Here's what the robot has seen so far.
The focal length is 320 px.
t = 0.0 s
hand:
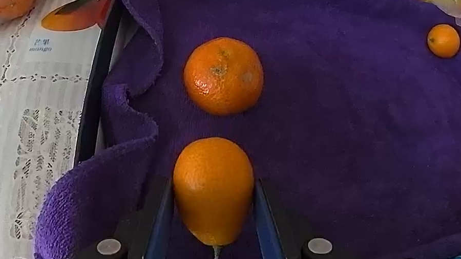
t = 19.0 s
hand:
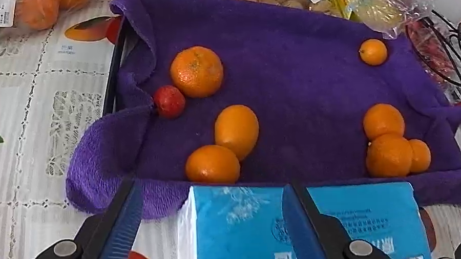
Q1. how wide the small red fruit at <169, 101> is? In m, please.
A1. 0.023 m.

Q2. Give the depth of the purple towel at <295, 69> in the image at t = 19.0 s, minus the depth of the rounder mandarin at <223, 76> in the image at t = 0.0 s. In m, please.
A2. 0.156 m.

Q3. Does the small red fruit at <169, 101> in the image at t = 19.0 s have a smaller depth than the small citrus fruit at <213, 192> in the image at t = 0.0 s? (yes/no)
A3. No.

